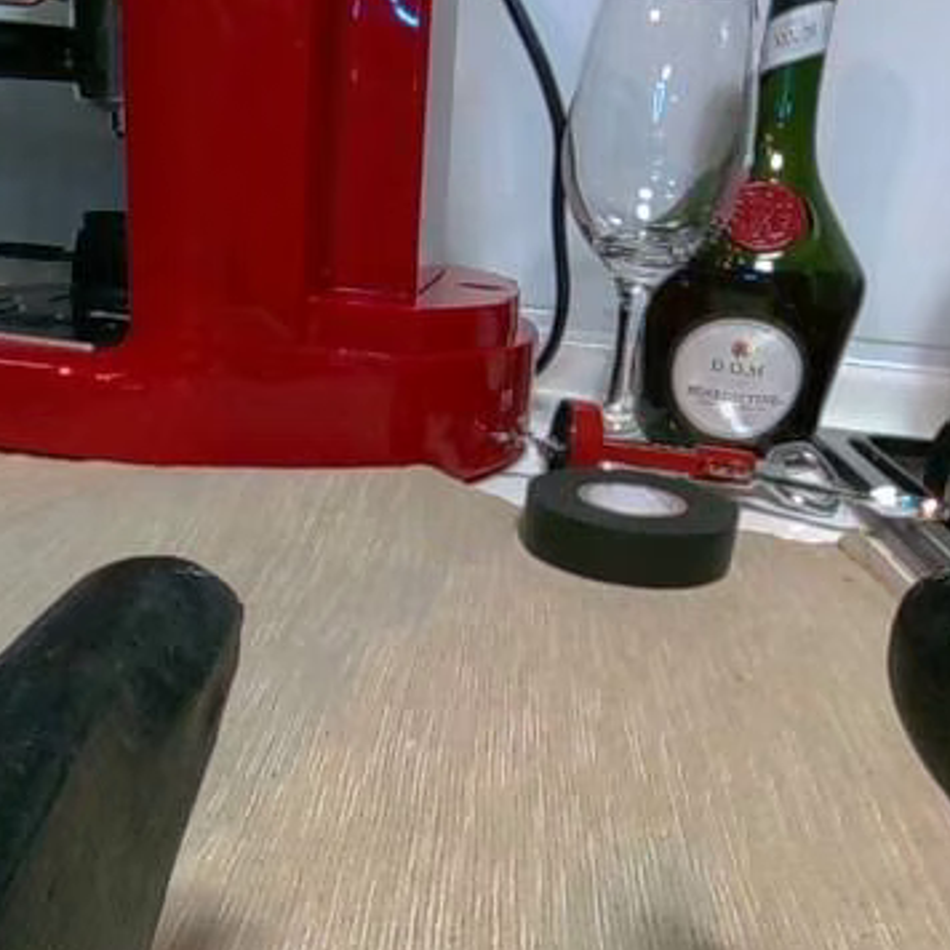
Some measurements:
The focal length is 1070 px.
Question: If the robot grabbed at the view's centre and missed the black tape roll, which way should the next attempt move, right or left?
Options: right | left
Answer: right

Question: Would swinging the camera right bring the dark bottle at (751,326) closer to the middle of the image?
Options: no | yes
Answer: yes

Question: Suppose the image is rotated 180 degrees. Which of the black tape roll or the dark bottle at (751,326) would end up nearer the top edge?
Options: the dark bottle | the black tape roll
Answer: the black tape roll

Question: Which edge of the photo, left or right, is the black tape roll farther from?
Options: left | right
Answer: left

